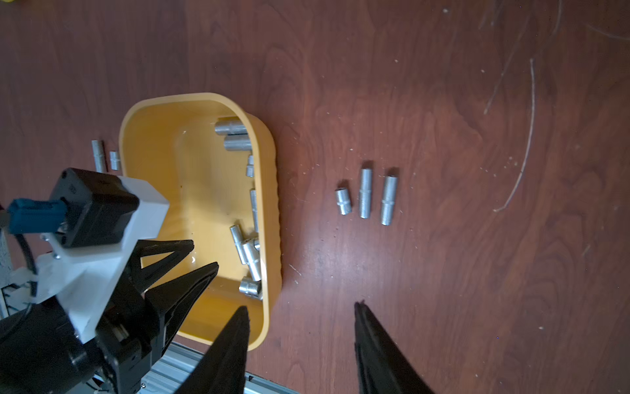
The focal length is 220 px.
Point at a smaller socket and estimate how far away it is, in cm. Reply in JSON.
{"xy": [342, 194], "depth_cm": 22.3}
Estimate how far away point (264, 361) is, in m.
0.315
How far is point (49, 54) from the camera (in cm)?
32.7
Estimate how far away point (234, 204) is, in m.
0.275
